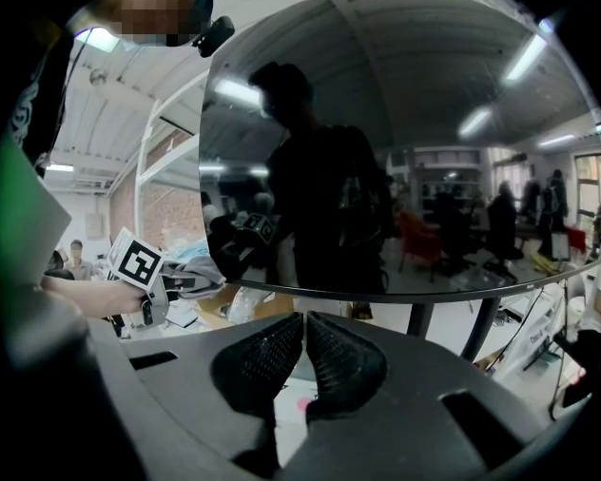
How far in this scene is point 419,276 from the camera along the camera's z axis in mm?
154

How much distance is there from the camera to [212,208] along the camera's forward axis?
27.9 cm

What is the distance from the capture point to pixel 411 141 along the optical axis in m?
0.12

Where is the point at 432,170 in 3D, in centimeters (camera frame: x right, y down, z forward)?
(15.7, -8.5, 12.4)

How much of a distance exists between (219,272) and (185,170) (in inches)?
22.59

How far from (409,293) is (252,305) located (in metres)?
0.41

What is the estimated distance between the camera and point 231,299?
0.61 metres

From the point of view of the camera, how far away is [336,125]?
0.520ft

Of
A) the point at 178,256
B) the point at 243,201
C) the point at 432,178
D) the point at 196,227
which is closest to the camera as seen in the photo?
the point at 432,178

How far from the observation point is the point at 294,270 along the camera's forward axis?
0.757 ft

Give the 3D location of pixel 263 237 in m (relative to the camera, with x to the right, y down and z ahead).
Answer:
(-0.062, -0.006, 0.241)

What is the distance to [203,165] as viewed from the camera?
0.883 ft

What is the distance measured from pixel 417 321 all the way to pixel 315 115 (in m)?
0.43

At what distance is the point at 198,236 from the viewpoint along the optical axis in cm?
48.7

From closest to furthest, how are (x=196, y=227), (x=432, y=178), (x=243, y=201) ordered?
(x=432, y=178)
(x=243, y=201)
(x=196, y=227)

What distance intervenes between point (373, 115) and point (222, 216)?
305mm

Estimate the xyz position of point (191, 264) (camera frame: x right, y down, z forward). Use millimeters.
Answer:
(-222, 49, 252)

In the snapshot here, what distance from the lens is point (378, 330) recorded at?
0.230 ft

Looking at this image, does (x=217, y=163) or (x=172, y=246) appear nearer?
(x=217, y=163)

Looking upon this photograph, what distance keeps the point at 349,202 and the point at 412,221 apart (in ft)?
0.27

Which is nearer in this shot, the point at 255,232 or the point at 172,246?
the point at 255,232

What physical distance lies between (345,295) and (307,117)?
26.9 centimetres
